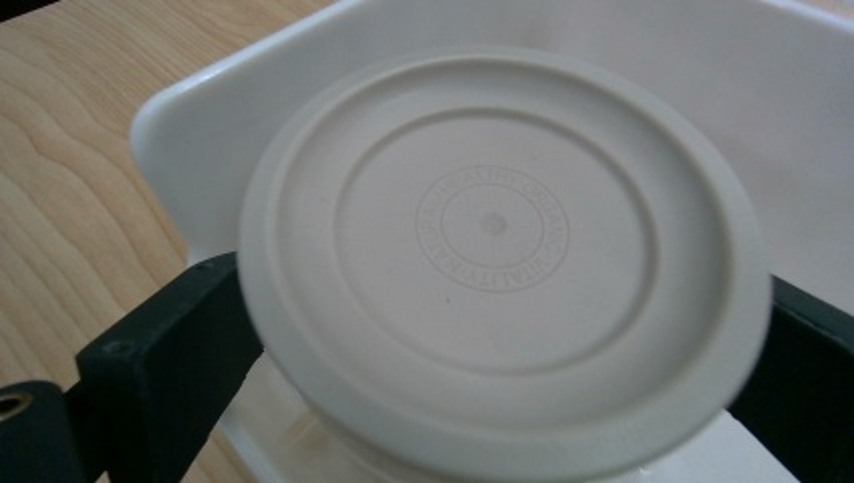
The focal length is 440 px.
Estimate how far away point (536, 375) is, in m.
0.058
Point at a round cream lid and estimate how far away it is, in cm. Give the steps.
Position in the image: (506, 270)
Edges: (240, 263), (764, 263)
Apparent size = 764 - 240 = 524 px
True size ≈ 7.4 cm
Depth = focal length × true size / apparent size = 440 × 7.4 / 524 = 6.2 cm
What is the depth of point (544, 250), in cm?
6.9
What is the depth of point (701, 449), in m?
0.129
